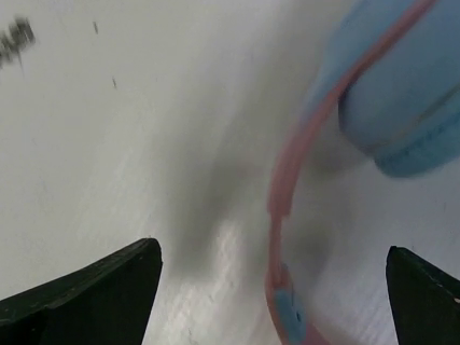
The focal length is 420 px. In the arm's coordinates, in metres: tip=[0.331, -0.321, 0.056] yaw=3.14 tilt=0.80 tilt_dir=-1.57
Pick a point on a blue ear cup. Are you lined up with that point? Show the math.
Blue ear cup: at (429, 102)
Going straight down, the gripper lands at: (272, 250)
Offset right in the image ≈ 0.044 m
Offset up in the image ≈ 0.047 m
Image right, in the arm's axes = (cos(yaw), sin(yaw)) = (cos(3.14), sin(3.14)) = (-1.000, 0.002)
Image up, in the arm's axes = (-sin(yaw), cos(yaw)) = (-0.002, -1.000)
Move = offset right · image right + offset up · image up = 0.044 · (-1.000, 0.002) + 0.047 · (-0.002, -1.000) = (-0.044, -0.047) m
Target = tip + move = (0.331, -0.321) + (-0.044, -0.047) = (0.287, -0.368) m
Length of the move = √((-0.044)² + (-0.047)²) = 0.064 m
Lined up (within 0.02 m)? 0.064 ≥ 0.02, so no
